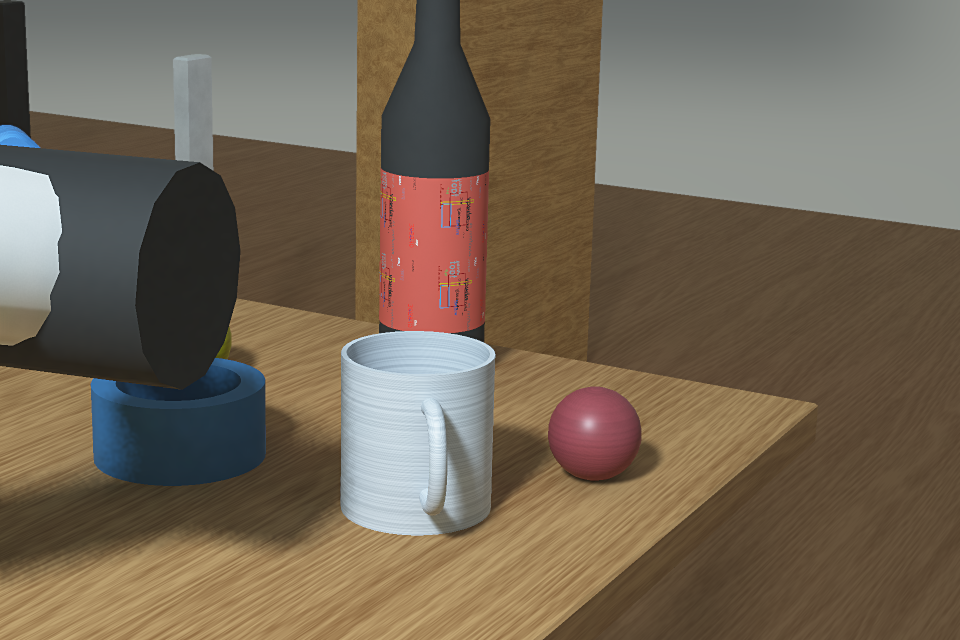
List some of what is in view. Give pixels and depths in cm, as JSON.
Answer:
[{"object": "mug", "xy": [416, 432], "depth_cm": 93.1}]

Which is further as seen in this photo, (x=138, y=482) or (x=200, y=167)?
(x=138, y=482)

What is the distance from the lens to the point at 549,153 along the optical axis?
11.191 ft

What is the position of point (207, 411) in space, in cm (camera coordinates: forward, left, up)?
(100.4, 16.0, -5.4)

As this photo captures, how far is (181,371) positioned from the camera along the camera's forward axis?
2.558 ft

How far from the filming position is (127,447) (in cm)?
100.9

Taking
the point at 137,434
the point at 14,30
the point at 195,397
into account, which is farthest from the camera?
the point at 14,30

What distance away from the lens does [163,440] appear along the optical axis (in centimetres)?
100.2

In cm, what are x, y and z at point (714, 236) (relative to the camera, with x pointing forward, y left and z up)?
(508.5, -69.9, 24.9)

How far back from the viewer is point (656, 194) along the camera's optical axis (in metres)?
5.67

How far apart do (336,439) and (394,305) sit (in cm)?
13.7

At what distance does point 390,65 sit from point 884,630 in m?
1.30

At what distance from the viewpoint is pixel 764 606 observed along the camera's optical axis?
8.587ft

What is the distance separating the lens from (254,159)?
6.09m

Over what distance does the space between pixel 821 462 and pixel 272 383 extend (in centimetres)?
219.5

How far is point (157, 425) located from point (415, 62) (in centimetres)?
32.2

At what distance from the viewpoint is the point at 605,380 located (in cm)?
123.0

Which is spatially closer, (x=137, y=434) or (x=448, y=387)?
(x=448, y=387)
